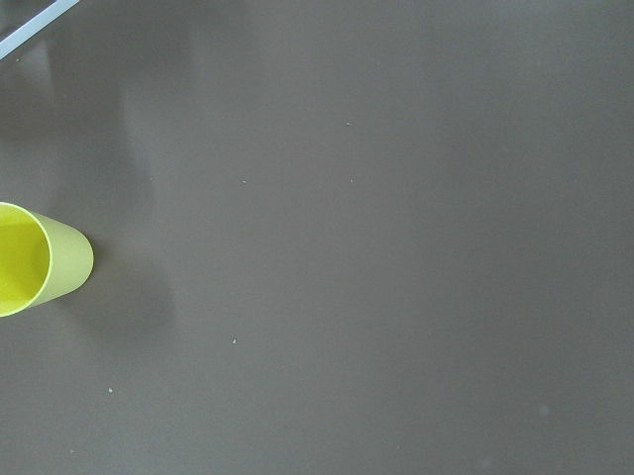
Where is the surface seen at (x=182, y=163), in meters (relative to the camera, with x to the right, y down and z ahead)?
(-0.111, -0.063, 0.379)

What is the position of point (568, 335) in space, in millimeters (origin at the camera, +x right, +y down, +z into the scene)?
(207, 79, 381)

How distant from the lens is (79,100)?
38.0cm

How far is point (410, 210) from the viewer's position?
1.254 feet

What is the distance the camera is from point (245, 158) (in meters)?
0.38

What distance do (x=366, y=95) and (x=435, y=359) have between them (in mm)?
226

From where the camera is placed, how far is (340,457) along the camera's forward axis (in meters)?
0.37

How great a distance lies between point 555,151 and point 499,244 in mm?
92

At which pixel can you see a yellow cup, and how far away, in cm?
[30,259], 35.9 cm

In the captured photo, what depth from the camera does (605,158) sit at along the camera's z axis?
388 mm

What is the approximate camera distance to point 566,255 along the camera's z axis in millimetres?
384

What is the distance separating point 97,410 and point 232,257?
0.16m

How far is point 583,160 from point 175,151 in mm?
341

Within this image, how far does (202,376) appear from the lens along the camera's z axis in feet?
1.22

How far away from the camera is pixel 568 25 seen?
39.3cm
